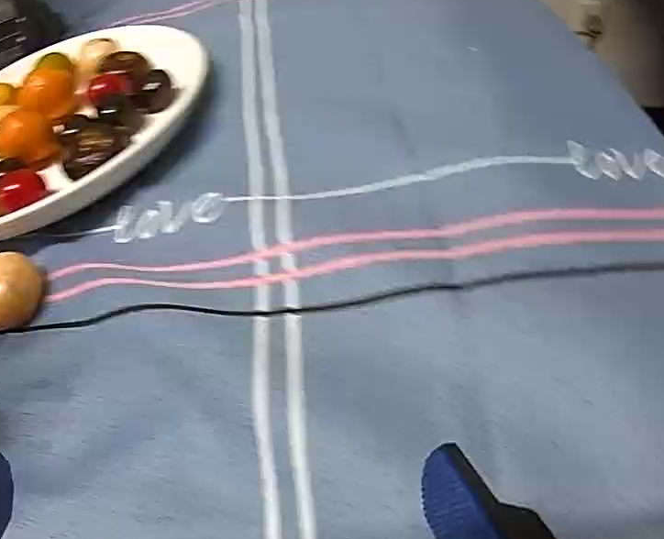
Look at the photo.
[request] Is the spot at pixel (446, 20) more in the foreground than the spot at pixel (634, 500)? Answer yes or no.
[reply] no
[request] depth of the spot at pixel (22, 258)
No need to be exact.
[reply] 27 cm
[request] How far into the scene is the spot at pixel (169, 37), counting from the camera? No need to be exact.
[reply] 40 cm
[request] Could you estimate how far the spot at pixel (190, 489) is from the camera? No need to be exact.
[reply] 19 cm
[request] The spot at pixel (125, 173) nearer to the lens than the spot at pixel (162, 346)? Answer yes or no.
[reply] no
